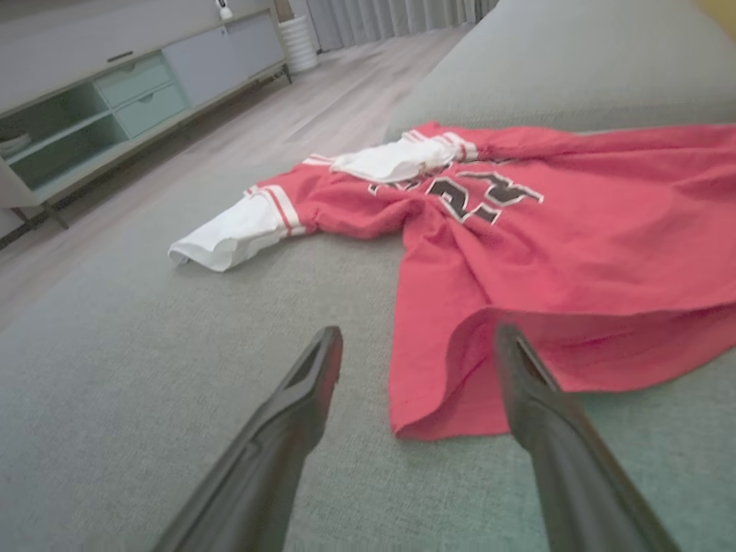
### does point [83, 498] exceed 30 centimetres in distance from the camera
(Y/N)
N

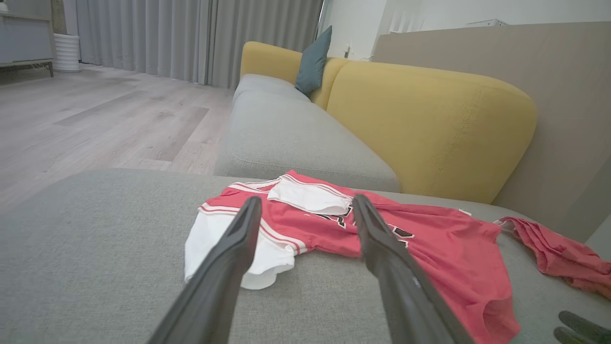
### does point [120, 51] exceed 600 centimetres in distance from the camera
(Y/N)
N

